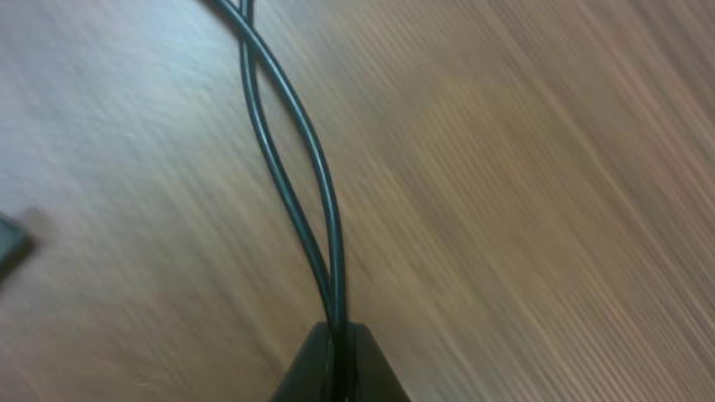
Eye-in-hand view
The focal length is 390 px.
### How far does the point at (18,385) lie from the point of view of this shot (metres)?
about 0.084 m

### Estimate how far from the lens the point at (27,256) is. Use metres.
about 0.087 m

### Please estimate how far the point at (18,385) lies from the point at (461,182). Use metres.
about 0.118 m

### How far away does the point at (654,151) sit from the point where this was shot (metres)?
about 0.127 m

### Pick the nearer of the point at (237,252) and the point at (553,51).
the point at (237,252)

